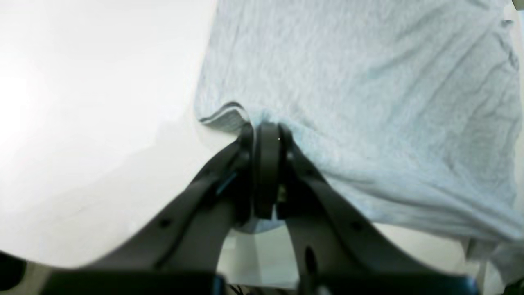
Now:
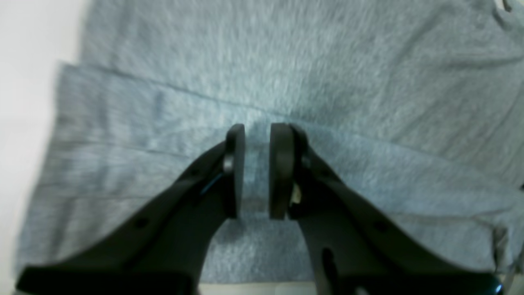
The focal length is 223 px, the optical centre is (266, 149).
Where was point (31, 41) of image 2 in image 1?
out of view
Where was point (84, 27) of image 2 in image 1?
out of view
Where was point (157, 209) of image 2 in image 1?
on the gripper
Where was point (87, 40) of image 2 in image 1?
out of view
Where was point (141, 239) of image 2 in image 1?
on the gripper
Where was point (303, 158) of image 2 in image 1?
on the gripper
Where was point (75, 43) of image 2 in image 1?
out of view
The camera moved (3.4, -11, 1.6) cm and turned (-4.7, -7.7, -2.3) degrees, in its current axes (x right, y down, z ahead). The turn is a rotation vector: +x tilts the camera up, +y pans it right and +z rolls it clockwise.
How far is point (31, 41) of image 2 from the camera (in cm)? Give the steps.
Match in image 1: out of view, so can't triangulate
Estimated depth ≈ 13.0 cm
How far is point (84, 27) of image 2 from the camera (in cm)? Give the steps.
Match in image 1: out of view, so can't triangulate
Estimated depth ≈ 13.8 cm
